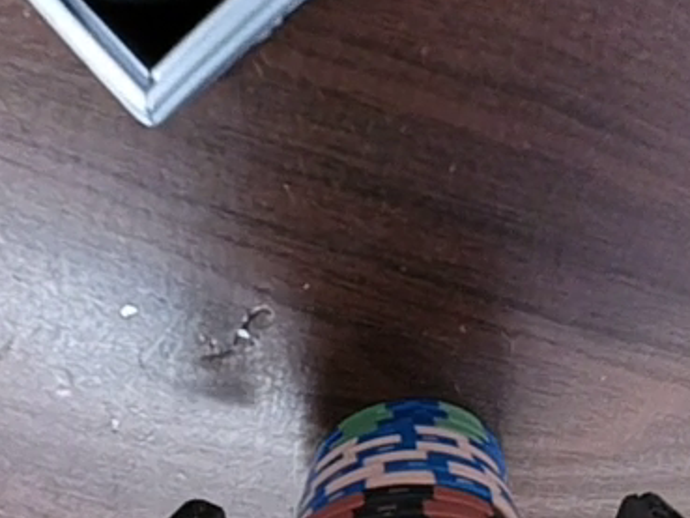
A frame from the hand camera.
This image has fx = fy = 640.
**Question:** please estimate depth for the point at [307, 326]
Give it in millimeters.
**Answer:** Roughly 114mm.

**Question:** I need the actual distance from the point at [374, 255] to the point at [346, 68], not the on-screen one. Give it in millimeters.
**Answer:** I get 32mm.

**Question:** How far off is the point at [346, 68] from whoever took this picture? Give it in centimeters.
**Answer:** Approximately 9.8cm.

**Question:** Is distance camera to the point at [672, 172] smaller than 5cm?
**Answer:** No.

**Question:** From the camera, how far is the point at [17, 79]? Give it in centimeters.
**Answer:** 9.6cm or so.

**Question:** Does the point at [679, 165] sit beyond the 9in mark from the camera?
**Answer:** No.

